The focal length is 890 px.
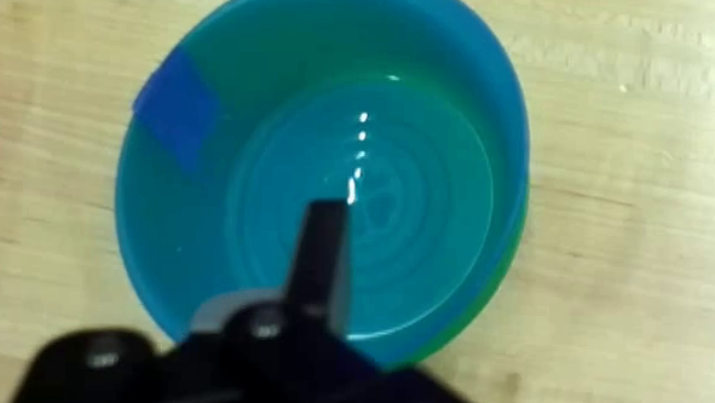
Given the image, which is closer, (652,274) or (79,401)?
(79,401)

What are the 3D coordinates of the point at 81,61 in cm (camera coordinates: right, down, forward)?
(-9.9, -5.1, 32.7)

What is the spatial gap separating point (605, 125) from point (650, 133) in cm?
1.6

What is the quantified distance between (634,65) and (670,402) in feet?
0.384

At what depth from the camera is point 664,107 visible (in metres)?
0.307

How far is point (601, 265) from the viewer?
300mm

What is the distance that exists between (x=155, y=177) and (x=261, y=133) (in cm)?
3.8

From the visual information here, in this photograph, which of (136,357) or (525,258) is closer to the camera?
(136,357)

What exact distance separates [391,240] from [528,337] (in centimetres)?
6.2

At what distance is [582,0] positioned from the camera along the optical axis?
1.037ft

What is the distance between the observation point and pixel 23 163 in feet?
1.058

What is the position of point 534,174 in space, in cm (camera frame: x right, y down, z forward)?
(6.2, -0.9, 30.7)

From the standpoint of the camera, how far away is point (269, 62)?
0.901ft

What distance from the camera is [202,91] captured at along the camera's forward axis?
0.884ft

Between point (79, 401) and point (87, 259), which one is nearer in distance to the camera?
point (79, 401)

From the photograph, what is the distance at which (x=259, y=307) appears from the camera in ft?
0.385

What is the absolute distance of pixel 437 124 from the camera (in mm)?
274
